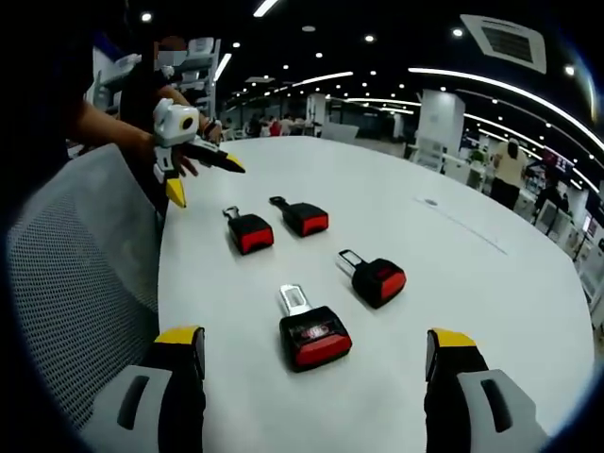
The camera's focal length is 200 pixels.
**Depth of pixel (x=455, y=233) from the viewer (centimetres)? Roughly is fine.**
35

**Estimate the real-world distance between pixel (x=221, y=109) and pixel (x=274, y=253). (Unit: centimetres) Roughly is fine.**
666

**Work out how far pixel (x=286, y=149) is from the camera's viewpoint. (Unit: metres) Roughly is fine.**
1.00

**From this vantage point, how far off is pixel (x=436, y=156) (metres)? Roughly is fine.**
2.62

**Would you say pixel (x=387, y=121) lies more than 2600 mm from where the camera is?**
yes

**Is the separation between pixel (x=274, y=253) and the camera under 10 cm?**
no

